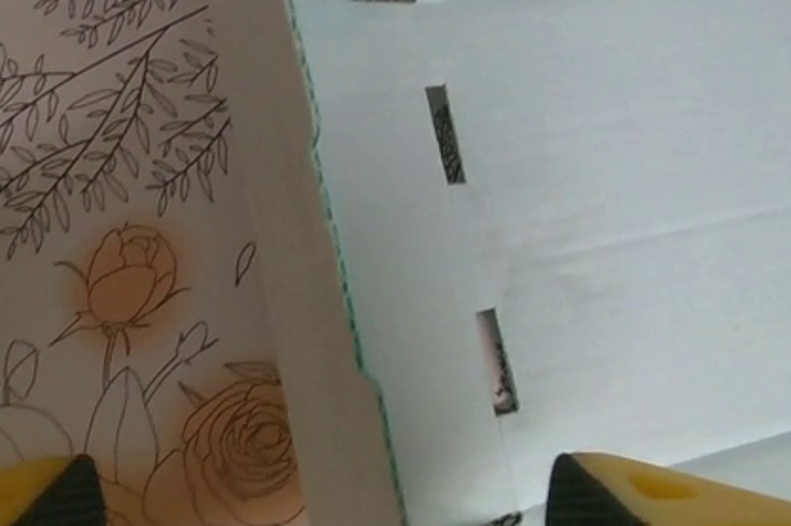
Prompt: Would you say the box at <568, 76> is less than 0.077 metres from the gripper's fingertips?
[1] No [2] Yes
Response: [1]

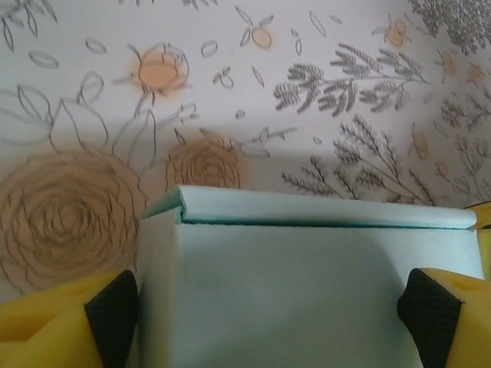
Prompt: Would you say the paper box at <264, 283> is less than 0.04 metres from the gripper's fingertips?
[1] No [2] Yes
Response: [2]

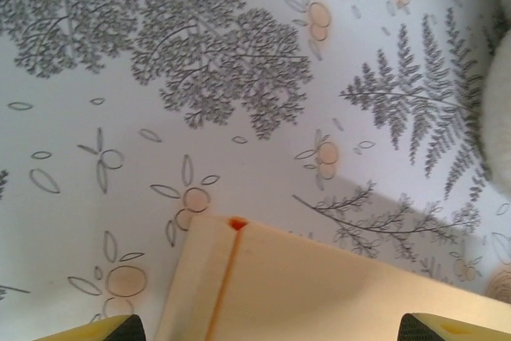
Prompt: Would you say the plush toy at <510, 95> is less than 0.079 metres from the gripper's fingertips?
[1] No [2] Yes
Response: [1]

